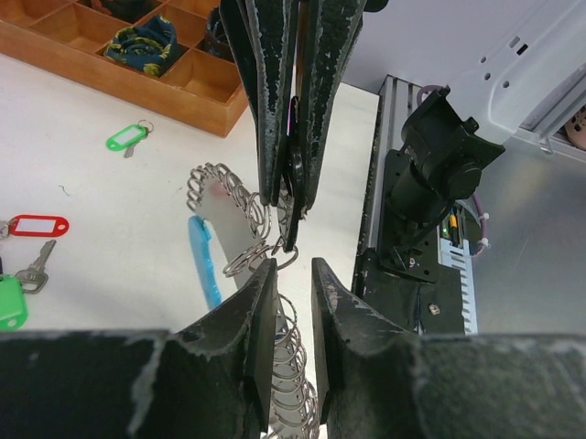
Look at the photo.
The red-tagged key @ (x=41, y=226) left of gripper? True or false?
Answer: true
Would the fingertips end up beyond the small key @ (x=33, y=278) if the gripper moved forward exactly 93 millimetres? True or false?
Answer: true
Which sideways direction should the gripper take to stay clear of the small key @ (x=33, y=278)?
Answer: right
